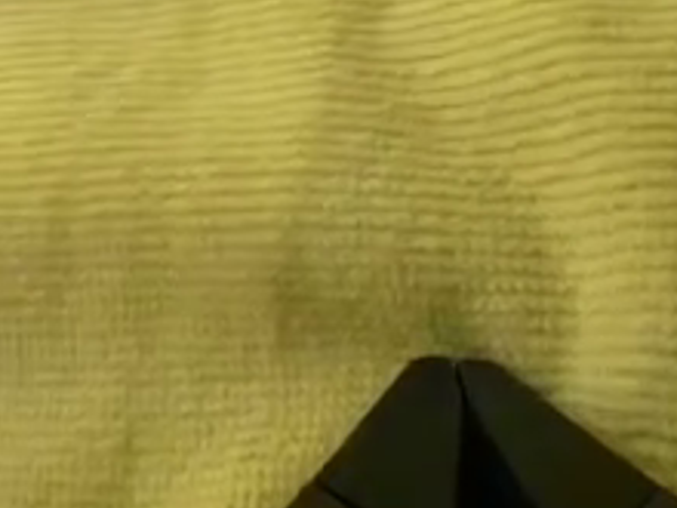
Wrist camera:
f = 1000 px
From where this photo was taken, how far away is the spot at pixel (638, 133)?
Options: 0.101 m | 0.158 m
0.101 m
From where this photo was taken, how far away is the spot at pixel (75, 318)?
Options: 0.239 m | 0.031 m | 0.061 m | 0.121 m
0.121 m
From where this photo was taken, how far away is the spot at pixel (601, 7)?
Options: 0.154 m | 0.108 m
0.108 m
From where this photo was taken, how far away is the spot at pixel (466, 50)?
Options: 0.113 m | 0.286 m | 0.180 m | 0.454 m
0.113 m
